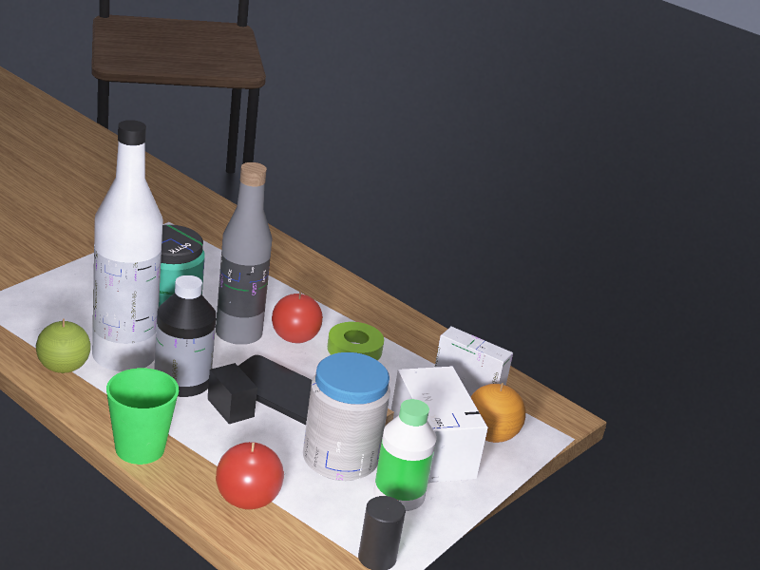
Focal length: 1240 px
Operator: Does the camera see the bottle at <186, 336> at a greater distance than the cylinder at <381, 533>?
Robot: Yes.
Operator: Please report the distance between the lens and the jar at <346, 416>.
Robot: ~1.31 meters.
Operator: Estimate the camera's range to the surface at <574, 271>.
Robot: ~3.50 meters.
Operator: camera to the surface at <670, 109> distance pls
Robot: ~4.69 meters.
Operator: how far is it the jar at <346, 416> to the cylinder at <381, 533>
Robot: ~0.14 meters.
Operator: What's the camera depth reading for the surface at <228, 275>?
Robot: ~1.51 meters.
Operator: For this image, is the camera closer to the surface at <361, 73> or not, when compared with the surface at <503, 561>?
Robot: No.
